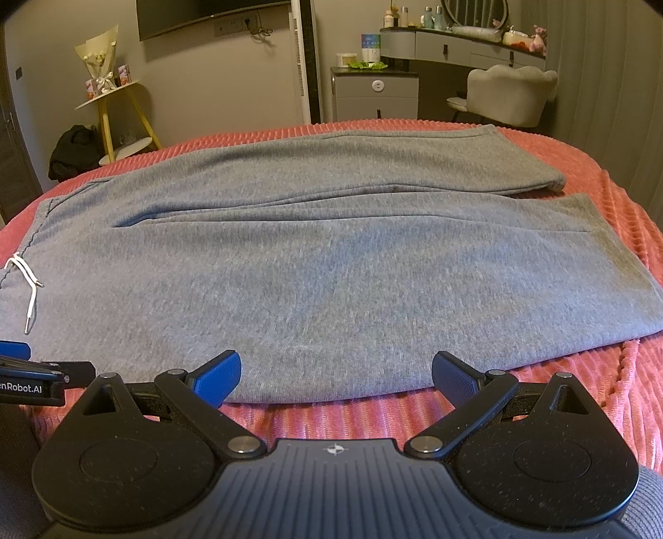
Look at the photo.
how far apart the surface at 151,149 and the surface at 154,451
roughly 2.13 m
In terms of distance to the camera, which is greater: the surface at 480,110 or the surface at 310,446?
The surface at 480,110 is deeper.
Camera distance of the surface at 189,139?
That's 1.70 m.
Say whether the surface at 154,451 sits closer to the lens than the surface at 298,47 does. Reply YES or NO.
YES
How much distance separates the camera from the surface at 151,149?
1.59 m or so.
